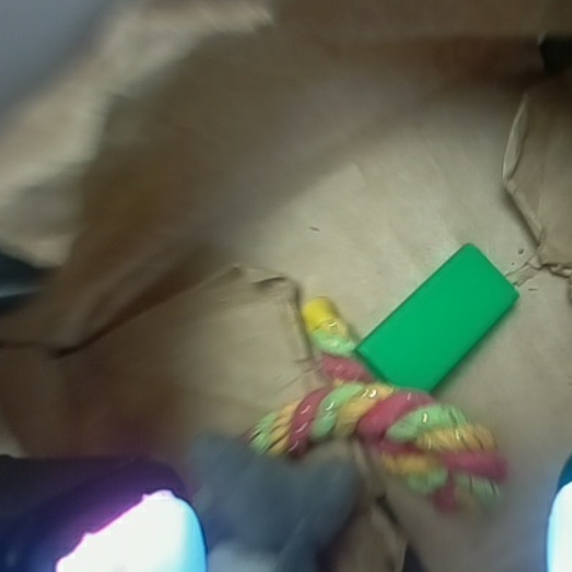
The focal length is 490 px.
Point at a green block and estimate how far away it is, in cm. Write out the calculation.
Position in the image: (422, 341)
Edges: (411, 295), (466, 353)
Size in the image = sqrt((466 - 411)^2 + (353 - 295)^2) = 80 px
True size: about 2.9 cm
Distance = focal length * true size / size in the image = 490 * 2.9 / 80 = 17.8 cm
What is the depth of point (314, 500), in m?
0.146
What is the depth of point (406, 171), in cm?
20.1
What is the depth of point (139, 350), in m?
0.195
